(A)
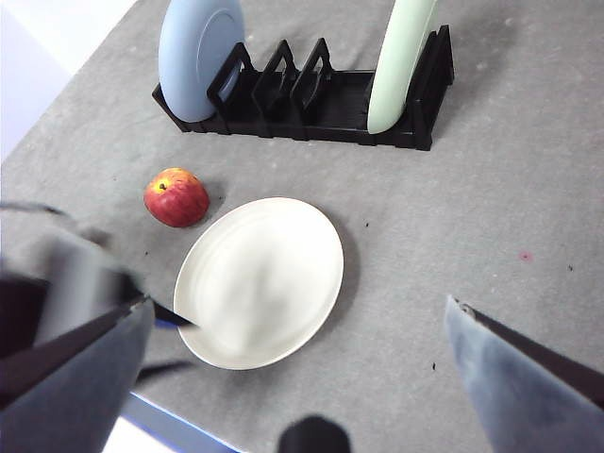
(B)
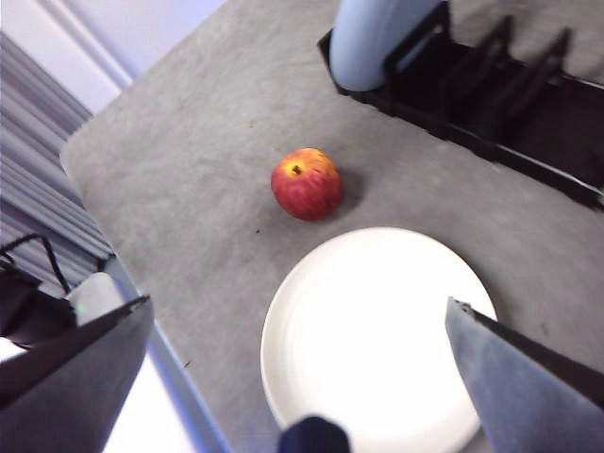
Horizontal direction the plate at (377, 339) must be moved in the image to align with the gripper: left.
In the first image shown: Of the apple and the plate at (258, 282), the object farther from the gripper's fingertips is the apple.
